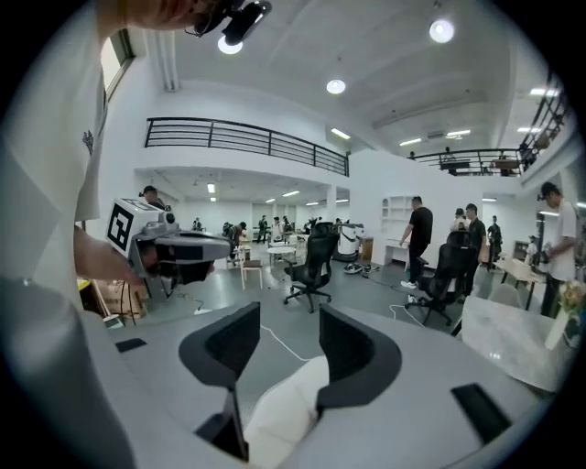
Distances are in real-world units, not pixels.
> Distance of the spot at pixel x=358, y=210 relative to the spot at pixel x=291, y=318?
Approx. 4.00 m
> Distance of the spot at pixel x=253, y=168 from the lens?
Approx. 3.06 m
> what is distance of the spot at pixel x=291, y=318 to the camera
Approx. 1.53 m
> What's the camera depth reading for the spot at pixel x=359, y=126?
Approx. 4.79 m
> Which has the larger depth value, the spot at pixel x=267, y=360 or the spot at pixel x=336, y=302?
The spot at pixel x=336, y=302
> Length of the straight line joining the spot at pixel x=253, y=168 and the spot at pixel x=403, y=188?
Approx. 3.94 m
